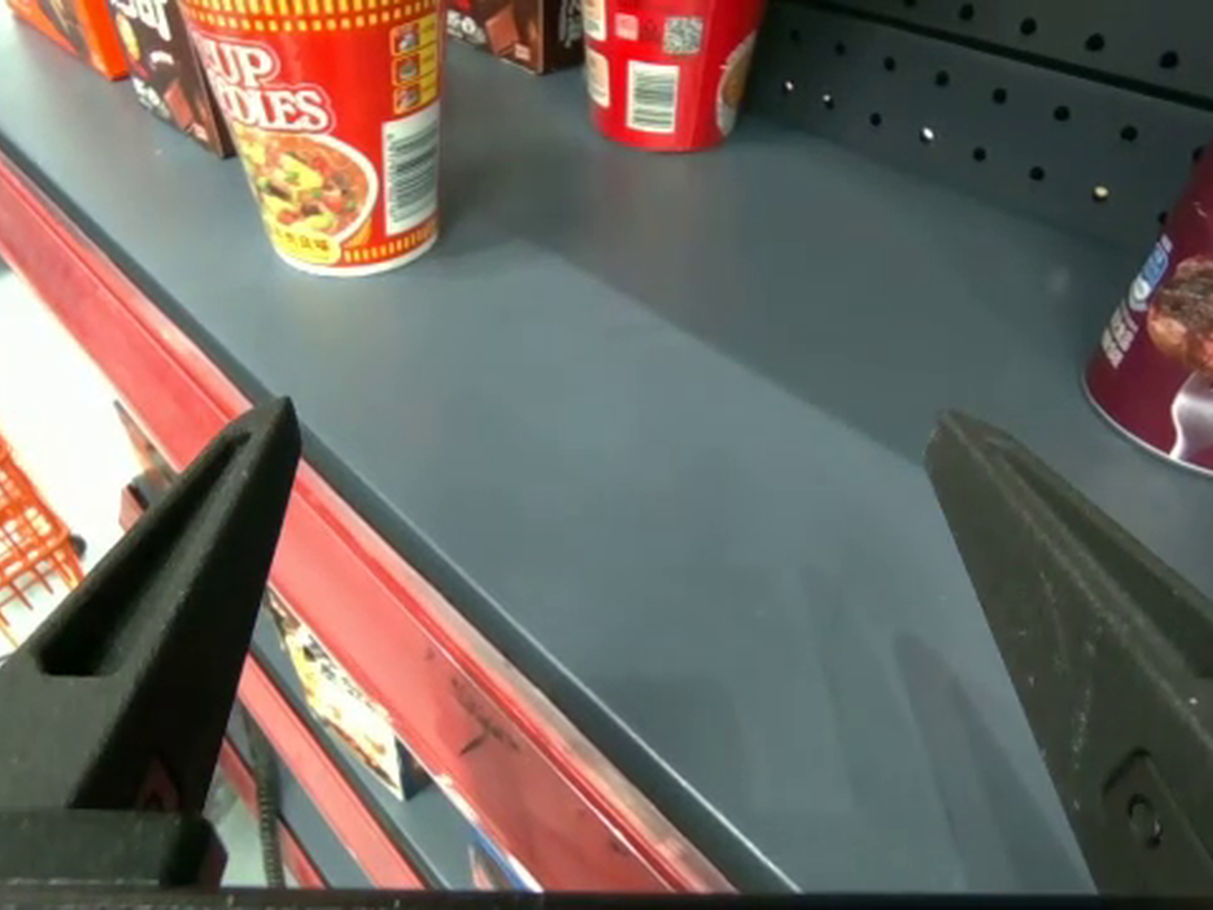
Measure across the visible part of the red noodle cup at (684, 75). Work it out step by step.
Physical size ≈ 7.5 cm
Edges: (587, 75), (746, 75)
Apparent size = 746 - 587 = 159 px
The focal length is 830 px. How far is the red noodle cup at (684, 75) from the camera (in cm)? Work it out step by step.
Distance from the camera = focal length · physical size / apparent size = 830 · 7.5 / 159 = 39.2 cm
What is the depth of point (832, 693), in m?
0.209
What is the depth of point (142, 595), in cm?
8.7
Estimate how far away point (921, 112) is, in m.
0.387
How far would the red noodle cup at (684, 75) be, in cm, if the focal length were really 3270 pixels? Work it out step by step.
Distance from the camera = focal length · physical size / apparent size = 3270 · 7.5 / 159 = 154.2 cm
